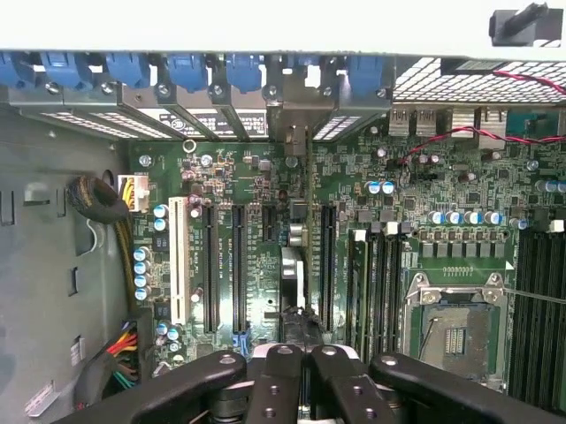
### Do you have the bracket openings in sight? (Y/N)
Y.

